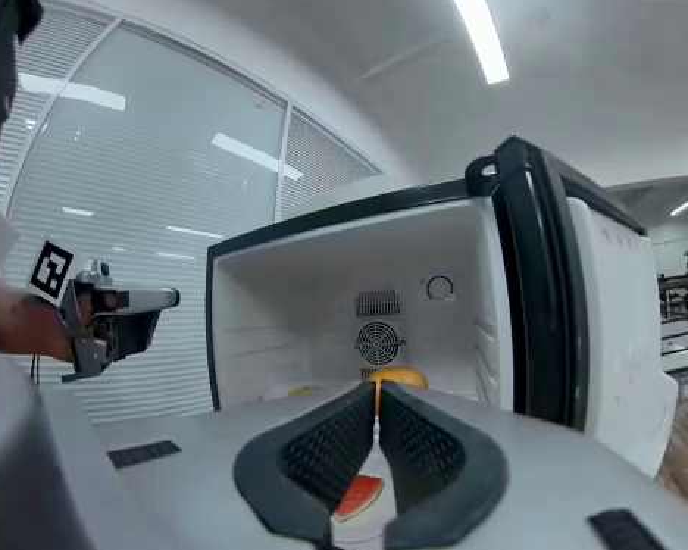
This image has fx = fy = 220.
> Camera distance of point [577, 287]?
The camera is 9.3 centimeters from point [577, 287].
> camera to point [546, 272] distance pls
Depth: 10.8 centimeters.
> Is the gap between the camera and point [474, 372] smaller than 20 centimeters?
no
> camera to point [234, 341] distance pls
Looks like 34.4 centimeters.
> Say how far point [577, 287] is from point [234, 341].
My estimate is 42.0 centimeters.
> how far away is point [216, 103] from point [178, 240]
roughly 72.5 centimeters
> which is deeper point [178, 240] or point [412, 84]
That would be point [412, 84].
